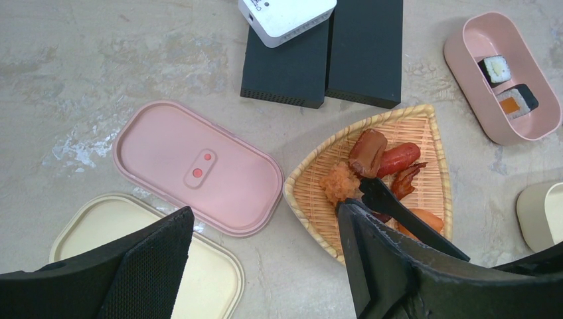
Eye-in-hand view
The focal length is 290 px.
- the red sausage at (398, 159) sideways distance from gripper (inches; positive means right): 5.5
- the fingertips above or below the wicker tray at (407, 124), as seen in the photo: below
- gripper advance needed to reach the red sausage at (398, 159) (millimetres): 146
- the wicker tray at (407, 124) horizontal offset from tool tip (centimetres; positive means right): 16.1
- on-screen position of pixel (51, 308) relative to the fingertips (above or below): below
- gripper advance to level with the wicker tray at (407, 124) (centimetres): 19.2
